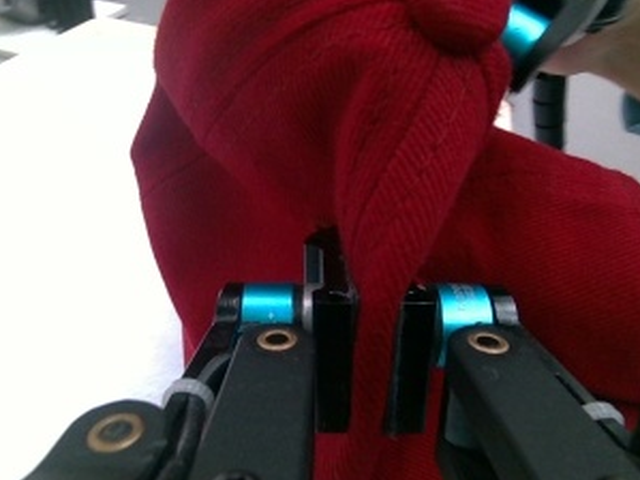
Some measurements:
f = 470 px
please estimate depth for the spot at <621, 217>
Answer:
Approx. 10 centimetres
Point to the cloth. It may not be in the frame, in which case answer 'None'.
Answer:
<392, 202>
